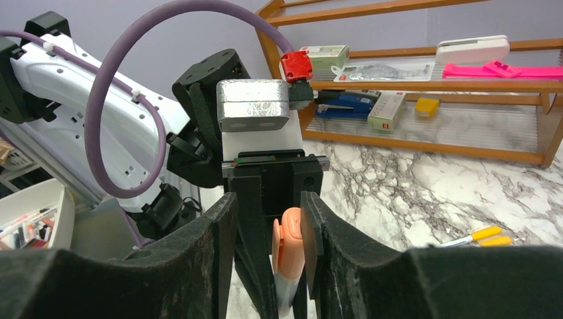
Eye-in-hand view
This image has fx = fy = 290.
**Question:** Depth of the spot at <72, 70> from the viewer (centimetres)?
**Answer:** The distance between the lens and the spot at <72, 70> is 30 cm.

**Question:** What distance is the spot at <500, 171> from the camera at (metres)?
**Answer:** In this image, the depth of the spot at <500, 171> is roughly 0.50 m.

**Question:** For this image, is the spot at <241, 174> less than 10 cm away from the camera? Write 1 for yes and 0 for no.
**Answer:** 0

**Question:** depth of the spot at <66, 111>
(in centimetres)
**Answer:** From the viewpoint of this photo, the spot at <66, 111> is 37 cm away.

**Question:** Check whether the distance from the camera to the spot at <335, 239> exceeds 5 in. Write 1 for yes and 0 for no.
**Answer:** 0

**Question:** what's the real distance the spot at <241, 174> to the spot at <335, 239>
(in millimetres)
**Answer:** The spot at <335, 239> lies at a distance from the spot at <241, 174> of about 116 mm.

